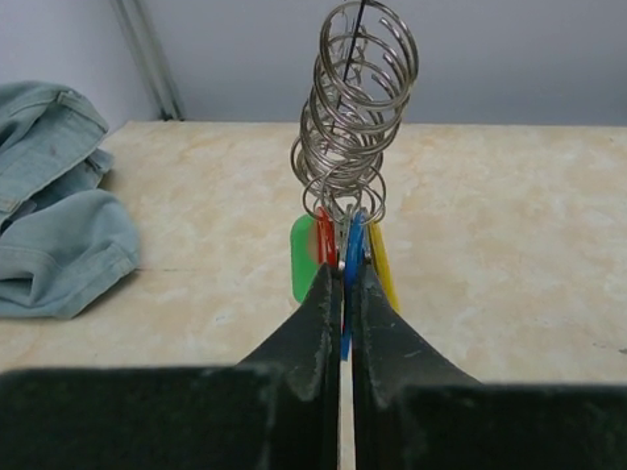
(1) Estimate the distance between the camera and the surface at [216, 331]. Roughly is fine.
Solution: 15 in
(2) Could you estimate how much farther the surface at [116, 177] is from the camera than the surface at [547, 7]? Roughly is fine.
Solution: 4 in
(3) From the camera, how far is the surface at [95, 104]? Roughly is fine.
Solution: 27 in
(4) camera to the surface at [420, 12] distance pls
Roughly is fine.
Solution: 22 in
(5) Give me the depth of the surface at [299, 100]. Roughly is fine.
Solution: 28 in
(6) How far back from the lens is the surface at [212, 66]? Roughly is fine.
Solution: 29 in
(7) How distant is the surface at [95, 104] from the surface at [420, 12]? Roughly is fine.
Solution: 17 in
